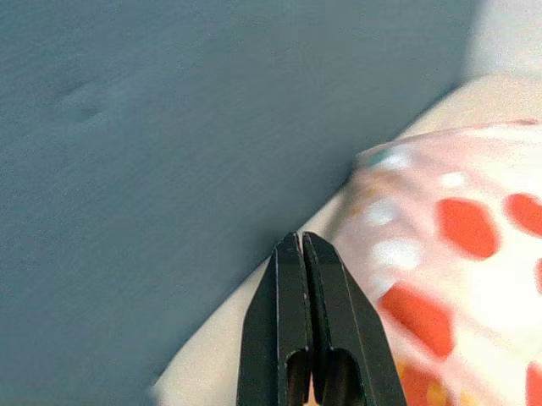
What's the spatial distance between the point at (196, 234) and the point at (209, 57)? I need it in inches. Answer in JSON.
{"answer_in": 6.5}

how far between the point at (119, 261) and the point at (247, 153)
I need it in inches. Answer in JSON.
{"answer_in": 5.9}

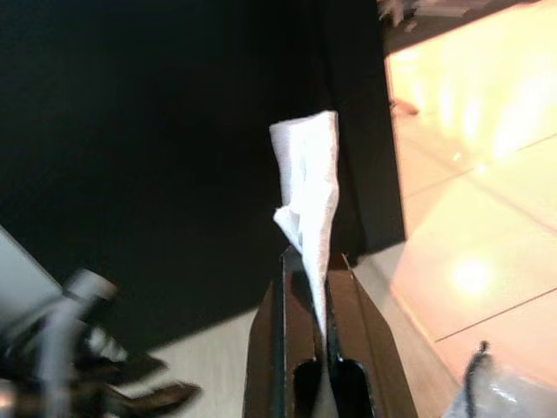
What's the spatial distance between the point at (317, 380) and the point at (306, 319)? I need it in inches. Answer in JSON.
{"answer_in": 0.5}

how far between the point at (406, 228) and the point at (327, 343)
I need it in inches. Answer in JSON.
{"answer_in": 38.1}

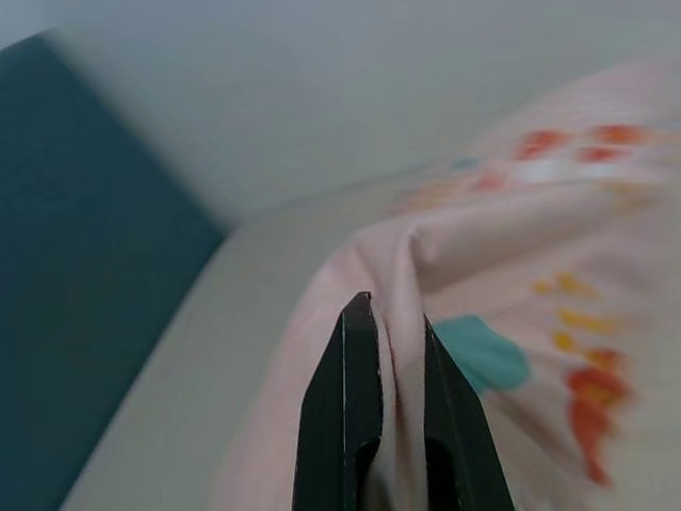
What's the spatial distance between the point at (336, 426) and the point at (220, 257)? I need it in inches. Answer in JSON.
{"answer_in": 39.6}

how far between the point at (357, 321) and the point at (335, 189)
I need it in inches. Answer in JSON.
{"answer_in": 29.7}

